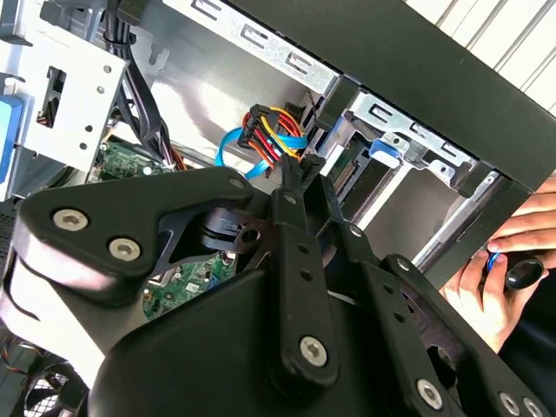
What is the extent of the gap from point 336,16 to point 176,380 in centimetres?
14.4

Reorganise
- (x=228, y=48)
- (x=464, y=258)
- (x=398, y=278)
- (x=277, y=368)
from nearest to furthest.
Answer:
(x=277, y=368)
(x=398, y=278)
(x=464, y=258)
(x=228, y=48)

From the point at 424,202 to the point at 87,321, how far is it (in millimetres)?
244

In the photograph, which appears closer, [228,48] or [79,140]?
[79,140]

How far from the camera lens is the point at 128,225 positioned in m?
0.074

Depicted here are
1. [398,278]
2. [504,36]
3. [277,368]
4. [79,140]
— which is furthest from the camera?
[504,36]

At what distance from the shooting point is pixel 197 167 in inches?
13.83

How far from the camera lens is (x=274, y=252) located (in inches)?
3.60

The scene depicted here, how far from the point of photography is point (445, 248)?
20.7cm

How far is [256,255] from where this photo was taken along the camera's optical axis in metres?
0.108

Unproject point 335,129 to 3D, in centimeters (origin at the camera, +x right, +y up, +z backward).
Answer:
(3.7, 4.8, -21.6)

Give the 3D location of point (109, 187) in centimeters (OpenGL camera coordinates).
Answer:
(-4.0, 0.5, -8.2)

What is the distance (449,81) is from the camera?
157 millimetres

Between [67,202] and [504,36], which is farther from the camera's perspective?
[504,36]

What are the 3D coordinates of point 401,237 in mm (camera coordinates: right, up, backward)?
(97, -24, -266)

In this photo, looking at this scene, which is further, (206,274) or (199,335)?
(206,274)

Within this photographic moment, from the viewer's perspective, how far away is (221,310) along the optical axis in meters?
0.072

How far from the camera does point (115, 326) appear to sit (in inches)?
2.56

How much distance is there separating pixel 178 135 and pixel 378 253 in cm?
21.6

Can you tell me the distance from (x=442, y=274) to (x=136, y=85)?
8.44 inches

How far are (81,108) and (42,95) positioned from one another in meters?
0.017

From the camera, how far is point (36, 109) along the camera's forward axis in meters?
0.157

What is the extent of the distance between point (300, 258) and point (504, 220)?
16.7 cm
